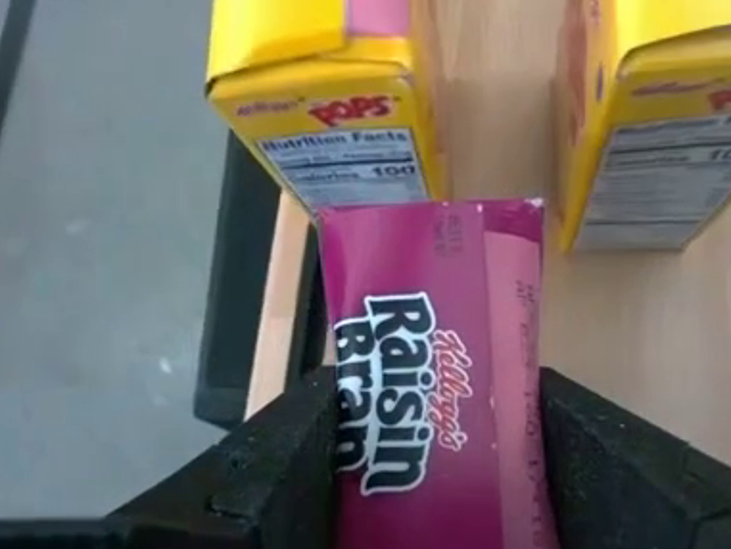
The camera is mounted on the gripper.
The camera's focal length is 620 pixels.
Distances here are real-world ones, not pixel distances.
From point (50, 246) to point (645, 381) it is 53.9 inches.
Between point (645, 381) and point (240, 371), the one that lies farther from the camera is point (240, 371).
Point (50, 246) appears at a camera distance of 52.6 inches.
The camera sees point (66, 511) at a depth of 47.0 inches.
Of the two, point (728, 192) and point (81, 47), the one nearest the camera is point (728, 192).
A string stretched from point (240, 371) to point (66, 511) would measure 31.0 inches.
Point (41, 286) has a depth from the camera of 51.9 inches.
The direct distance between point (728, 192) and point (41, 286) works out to 55.0 inches.
